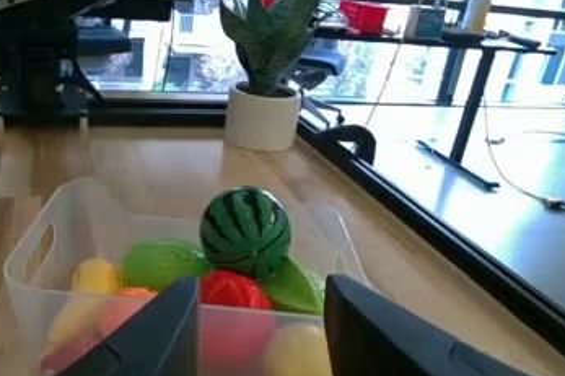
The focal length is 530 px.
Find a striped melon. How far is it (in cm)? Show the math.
Position in the image: (245, 227)
Opposite edges: (202, 217), (288, 242)
Span in the image = sqrt((288 - 202)^2 + (242 - 217)^2) = 90 px
Real span: about 5.9 cm
Distance from the camera = focal length * real span / span in the image = 530 * 5.9 / 90 = 34.7 cm
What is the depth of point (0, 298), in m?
0.378
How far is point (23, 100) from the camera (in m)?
0.719
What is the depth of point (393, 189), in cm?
61.3
